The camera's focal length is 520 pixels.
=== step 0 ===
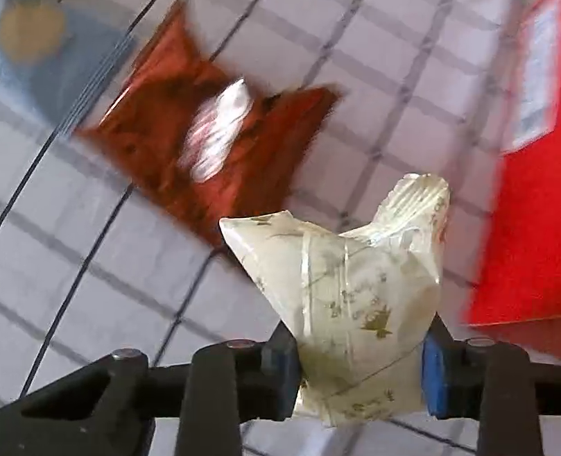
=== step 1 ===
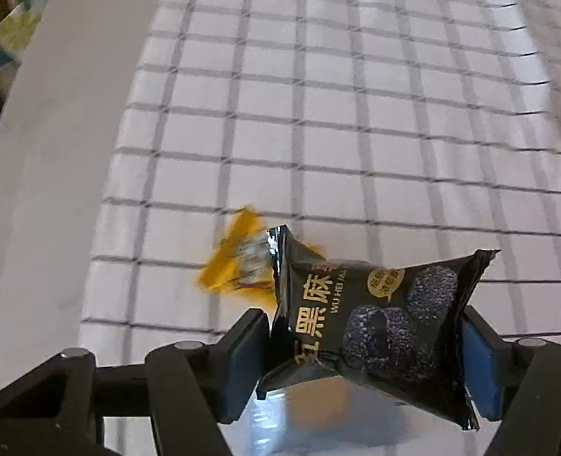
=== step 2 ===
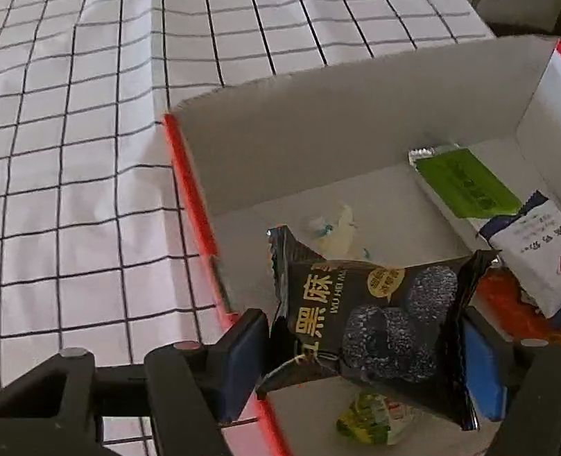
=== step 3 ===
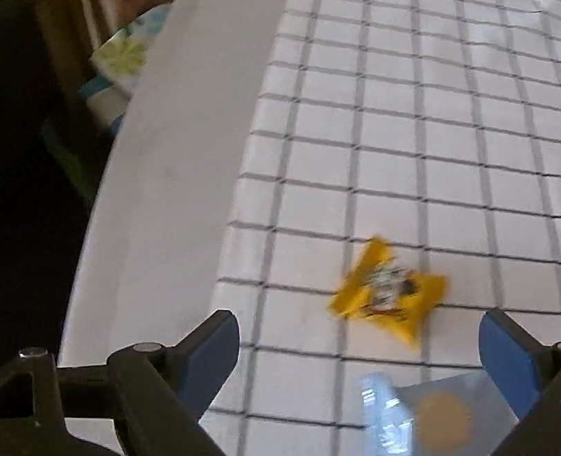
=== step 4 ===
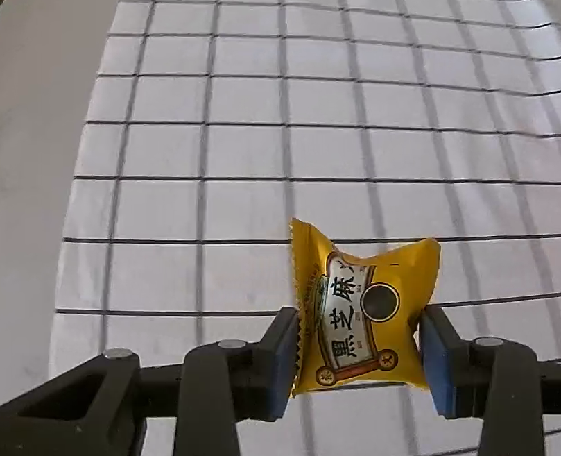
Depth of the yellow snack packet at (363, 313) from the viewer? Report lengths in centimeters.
13.7 cm.

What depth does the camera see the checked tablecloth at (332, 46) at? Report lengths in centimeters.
33.7 cm.

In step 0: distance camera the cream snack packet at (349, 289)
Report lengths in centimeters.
12.6 cm.

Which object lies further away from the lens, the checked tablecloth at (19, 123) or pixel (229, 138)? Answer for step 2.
The checked tablecloth at (19, 123).

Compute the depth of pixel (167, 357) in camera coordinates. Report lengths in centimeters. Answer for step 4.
23.4 cm.

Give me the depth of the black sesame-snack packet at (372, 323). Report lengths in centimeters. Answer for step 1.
13.2 cm.

